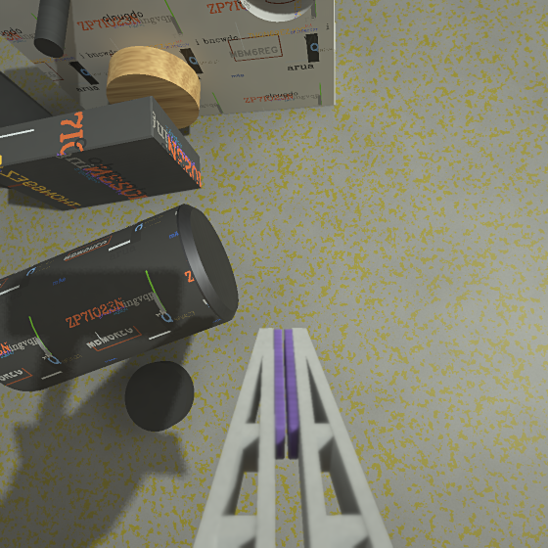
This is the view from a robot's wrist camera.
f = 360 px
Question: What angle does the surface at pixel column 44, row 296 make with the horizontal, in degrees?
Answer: 6

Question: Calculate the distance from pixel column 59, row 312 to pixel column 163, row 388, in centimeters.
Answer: 7.3

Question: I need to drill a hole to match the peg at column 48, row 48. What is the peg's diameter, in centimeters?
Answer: 1.1

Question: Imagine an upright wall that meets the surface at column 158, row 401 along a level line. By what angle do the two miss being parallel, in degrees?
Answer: 90

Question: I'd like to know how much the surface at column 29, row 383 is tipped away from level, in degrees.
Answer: 66

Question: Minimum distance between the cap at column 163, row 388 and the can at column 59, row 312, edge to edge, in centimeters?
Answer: 1.0

